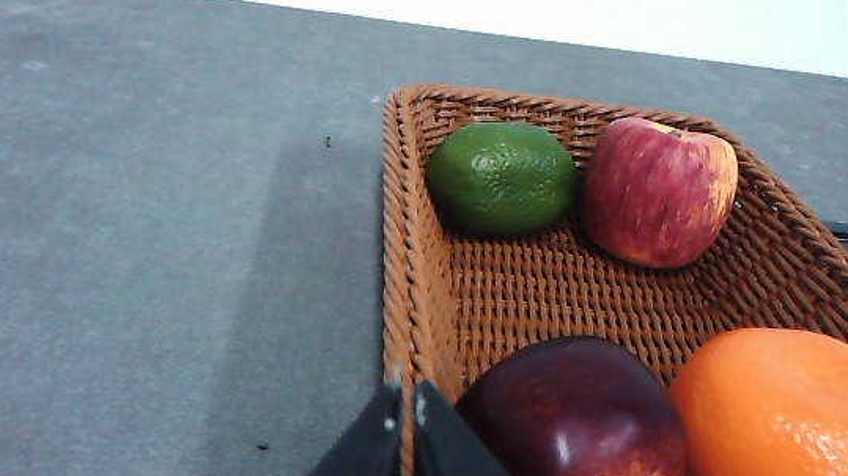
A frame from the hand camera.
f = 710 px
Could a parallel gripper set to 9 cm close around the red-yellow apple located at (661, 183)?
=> yes
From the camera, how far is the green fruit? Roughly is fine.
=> Around 34 cm.
